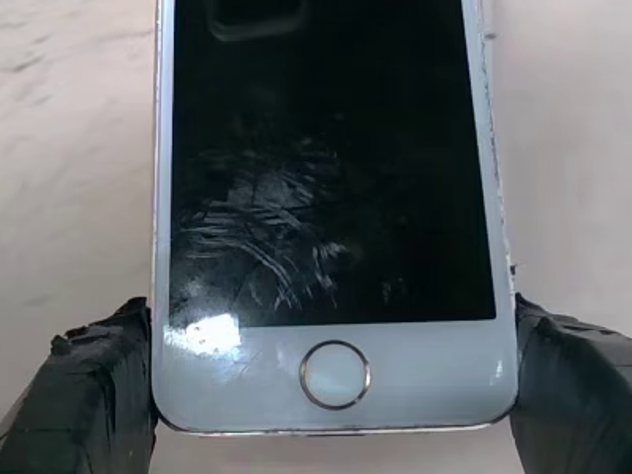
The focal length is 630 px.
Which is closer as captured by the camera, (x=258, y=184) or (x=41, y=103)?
(x=258, y=184)

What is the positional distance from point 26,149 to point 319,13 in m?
0.063

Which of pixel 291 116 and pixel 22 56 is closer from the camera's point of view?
pixel 291 116

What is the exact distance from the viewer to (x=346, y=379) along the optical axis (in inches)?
3.49

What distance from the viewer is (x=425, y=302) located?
0.092 metres

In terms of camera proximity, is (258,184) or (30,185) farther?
(30,185)

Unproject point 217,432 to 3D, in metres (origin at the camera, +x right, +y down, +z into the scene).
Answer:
(-0.014, 0.028, 0.087)

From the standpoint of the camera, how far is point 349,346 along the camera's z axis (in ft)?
0.295

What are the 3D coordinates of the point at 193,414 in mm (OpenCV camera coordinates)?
(-17, 25, 87)

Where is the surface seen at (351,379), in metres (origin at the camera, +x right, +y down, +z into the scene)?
(0.005, 0.020, 0.089)

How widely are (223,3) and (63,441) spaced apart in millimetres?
75

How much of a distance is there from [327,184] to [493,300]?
0.030m

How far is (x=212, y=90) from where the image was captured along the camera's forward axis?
100 mm

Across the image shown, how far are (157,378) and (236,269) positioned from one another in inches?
0.77

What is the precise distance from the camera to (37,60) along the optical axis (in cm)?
12.5

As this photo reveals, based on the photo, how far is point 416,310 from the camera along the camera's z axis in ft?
0.300

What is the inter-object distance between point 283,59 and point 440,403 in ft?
0.191

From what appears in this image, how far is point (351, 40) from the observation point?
0.339ft

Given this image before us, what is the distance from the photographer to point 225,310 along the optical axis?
91mm

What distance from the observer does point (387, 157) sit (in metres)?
0.098

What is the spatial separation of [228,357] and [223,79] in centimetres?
4.4
